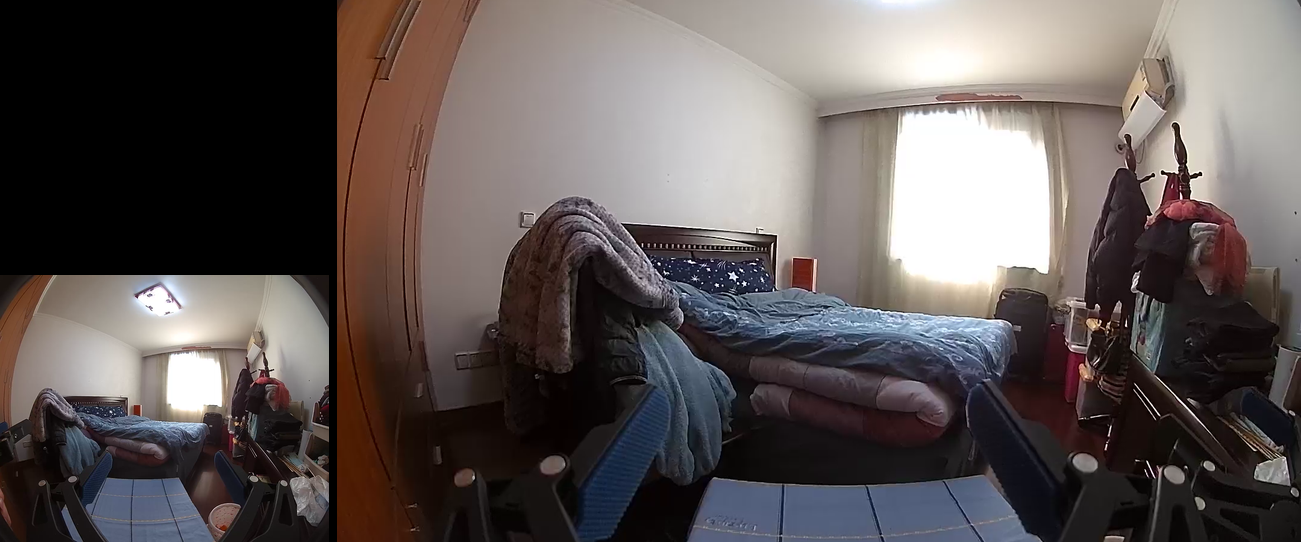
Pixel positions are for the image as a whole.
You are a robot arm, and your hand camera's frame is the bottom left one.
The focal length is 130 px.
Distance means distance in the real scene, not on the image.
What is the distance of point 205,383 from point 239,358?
4.050 feet

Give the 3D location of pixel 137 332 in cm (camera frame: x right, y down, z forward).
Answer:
(-59.7, -197.5, 246.3)

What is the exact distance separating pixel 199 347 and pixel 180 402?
1.65m

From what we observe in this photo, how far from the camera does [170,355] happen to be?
3.41 m

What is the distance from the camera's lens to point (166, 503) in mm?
471

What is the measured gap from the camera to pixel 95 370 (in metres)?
2.34

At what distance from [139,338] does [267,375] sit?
9.721 ft

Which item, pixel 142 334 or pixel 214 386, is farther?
pixel 214 386

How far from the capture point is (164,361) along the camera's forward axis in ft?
11.55

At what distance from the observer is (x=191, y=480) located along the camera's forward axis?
142.8 centimetres

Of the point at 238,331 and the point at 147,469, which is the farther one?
the point at 238,331

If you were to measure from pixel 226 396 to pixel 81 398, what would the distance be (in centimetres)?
331.2

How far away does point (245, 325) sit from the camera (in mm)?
1558

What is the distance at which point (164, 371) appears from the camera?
353.3 cm

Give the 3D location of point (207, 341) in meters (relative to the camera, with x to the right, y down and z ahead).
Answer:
(1.182, -1.971, 2.742)

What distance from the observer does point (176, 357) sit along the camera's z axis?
131.78 inches
